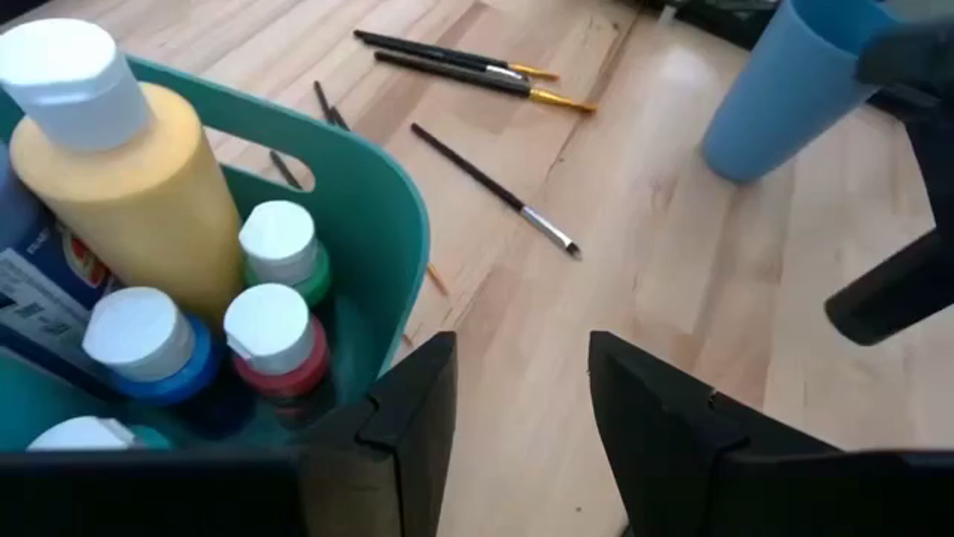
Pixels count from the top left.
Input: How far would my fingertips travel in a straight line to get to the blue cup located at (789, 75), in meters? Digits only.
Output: 0.305
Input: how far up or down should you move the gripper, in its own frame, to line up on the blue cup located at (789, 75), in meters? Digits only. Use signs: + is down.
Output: -0.070
